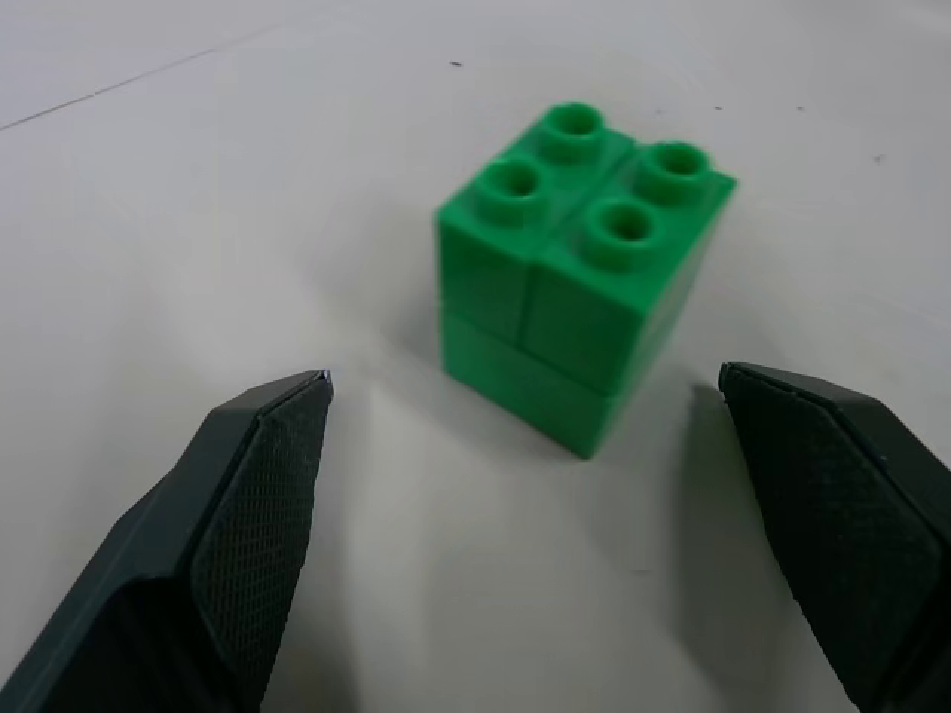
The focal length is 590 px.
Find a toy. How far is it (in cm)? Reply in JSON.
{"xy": [572, 244], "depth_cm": 7.6}
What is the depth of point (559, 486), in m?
0.093
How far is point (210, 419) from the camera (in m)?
0.074
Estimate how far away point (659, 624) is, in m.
0.081
